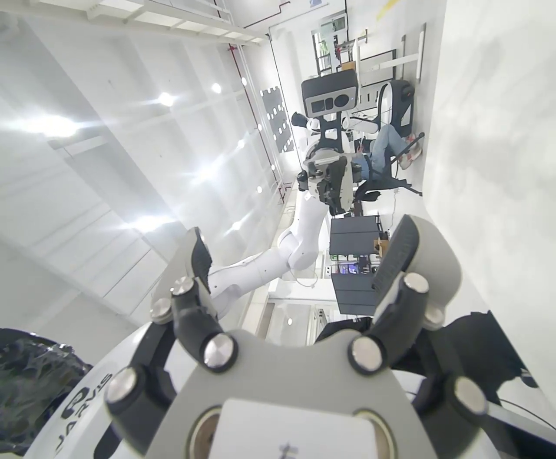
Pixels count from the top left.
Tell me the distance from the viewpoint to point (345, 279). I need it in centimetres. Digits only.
485.3

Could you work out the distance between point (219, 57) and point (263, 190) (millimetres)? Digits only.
3781

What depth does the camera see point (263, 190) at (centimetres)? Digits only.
652.8

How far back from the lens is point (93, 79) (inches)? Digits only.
122.6

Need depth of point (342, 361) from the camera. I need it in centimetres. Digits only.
5.7

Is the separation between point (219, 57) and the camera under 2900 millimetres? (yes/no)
no

